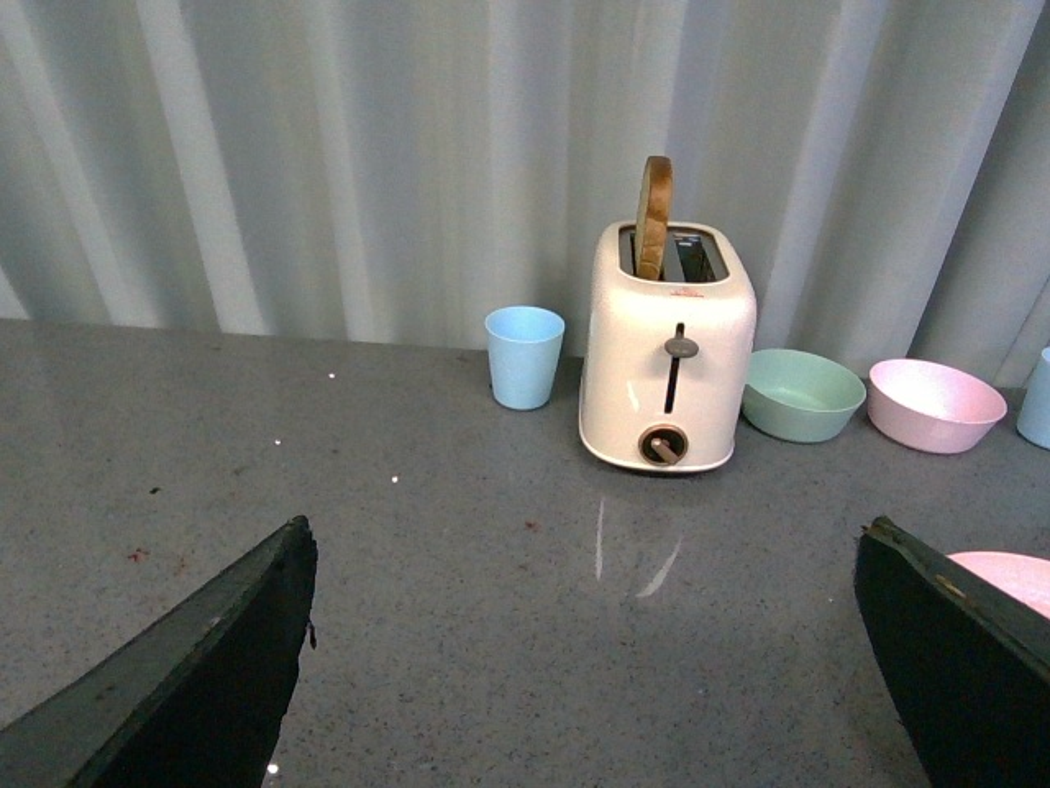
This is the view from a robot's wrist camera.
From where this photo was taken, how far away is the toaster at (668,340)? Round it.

roughly 19 in

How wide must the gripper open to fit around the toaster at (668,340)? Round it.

roughly 5 in

